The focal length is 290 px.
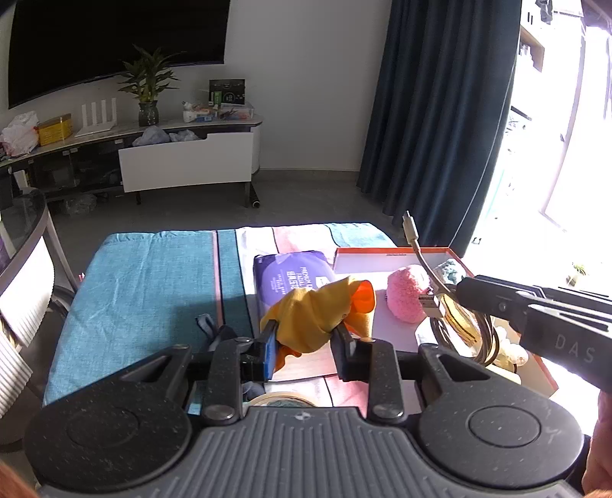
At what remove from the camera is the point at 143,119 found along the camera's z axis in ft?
3.59

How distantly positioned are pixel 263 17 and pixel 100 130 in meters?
1.04

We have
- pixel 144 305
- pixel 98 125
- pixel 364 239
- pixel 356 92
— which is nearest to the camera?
pixel 144 305

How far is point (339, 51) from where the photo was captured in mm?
1333

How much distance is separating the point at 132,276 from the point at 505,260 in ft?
5.86

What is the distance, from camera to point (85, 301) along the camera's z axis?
1.106ft

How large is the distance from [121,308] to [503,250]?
1923 mm

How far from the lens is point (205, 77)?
1228 millimetres

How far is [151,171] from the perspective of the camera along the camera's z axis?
3.475 feet

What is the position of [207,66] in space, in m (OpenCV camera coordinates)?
(-0.515, -1.029, 1.193)

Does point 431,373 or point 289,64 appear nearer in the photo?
point 431,373

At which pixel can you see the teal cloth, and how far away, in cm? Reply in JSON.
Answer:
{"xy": [145, 291], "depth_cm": 37.8}

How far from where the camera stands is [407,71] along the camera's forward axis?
1172 millimetres

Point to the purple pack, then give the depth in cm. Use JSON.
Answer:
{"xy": [291, 276], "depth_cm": 32.9}

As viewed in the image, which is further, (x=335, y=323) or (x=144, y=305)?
(x=144, y=305)

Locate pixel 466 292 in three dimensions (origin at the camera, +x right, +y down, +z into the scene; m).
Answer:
(0.099, 0.019, 0.154)

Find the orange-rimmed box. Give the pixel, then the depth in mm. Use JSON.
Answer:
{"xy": [390, 251], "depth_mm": 452}

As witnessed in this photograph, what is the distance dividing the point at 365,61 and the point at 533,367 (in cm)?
176.0

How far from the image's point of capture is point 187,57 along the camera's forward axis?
3.569 ft

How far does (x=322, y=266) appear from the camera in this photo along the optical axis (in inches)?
13.78
